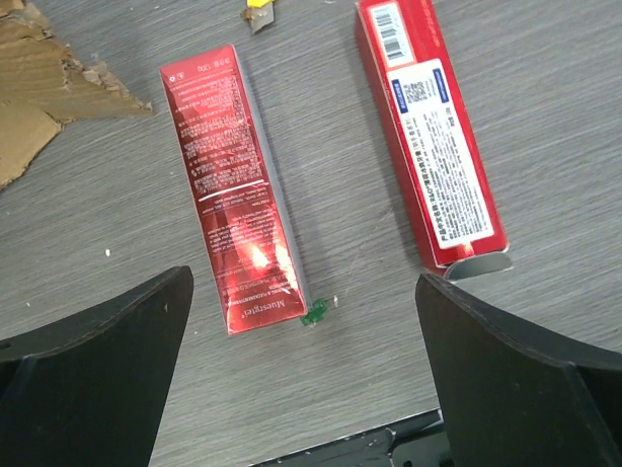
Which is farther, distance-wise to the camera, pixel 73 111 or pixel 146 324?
pixel 73 111

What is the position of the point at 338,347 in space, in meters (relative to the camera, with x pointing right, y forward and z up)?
(0.021, 0.292, -0.084)

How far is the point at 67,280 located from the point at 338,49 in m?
0.285

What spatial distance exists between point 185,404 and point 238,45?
286 millimetres

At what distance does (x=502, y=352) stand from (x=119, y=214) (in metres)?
0.308

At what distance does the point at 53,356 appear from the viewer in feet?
0.235

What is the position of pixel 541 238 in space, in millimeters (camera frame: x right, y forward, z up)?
(165, 282, -4)

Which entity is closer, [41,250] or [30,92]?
[30,92]

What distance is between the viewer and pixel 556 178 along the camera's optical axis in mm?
284

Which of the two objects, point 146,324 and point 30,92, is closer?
point 146,324

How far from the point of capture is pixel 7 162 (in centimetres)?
31.9

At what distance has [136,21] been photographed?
329 mm

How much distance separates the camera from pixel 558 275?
0.279 m

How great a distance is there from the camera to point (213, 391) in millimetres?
299

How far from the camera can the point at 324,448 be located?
28.7 cm

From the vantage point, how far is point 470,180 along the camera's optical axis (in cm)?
24.6

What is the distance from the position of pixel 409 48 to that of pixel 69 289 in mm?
314

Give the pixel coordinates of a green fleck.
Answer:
(313, 313)
